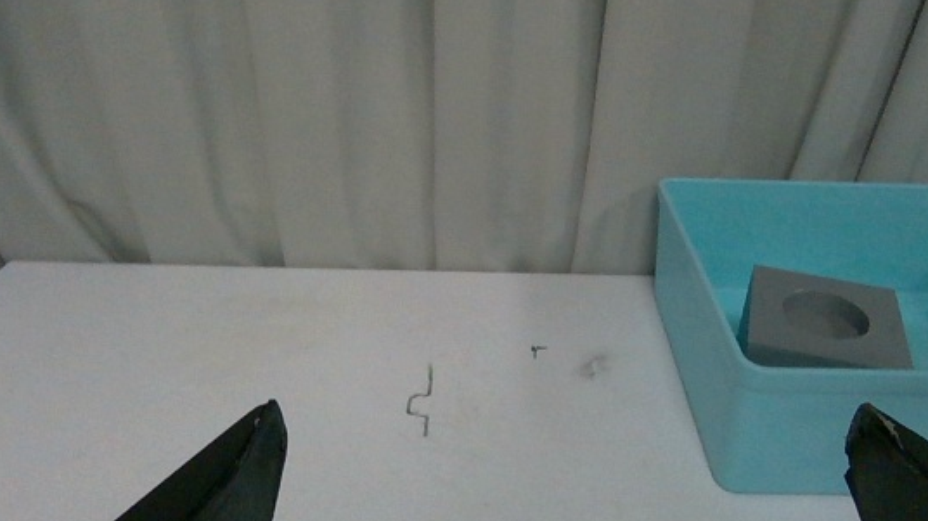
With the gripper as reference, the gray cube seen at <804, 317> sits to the right.
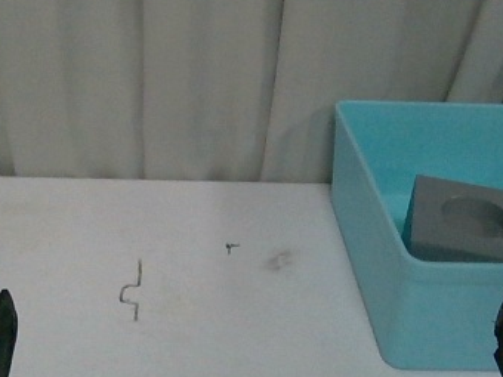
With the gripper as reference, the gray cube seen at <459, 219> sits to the right.
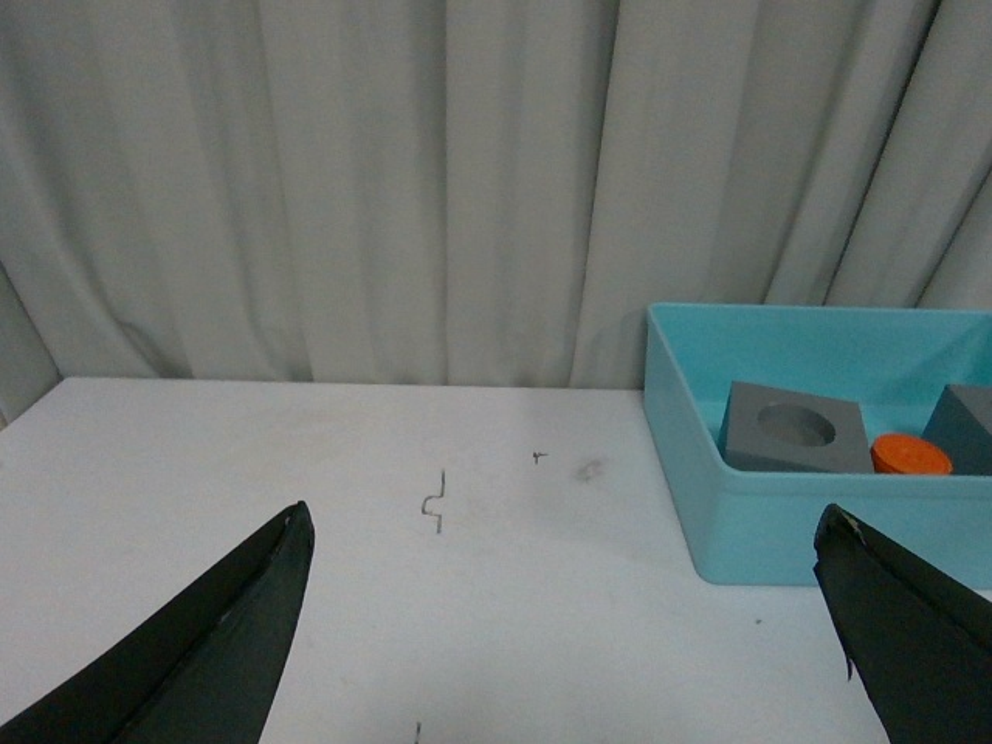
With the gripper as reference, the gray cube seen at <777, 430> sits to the right.
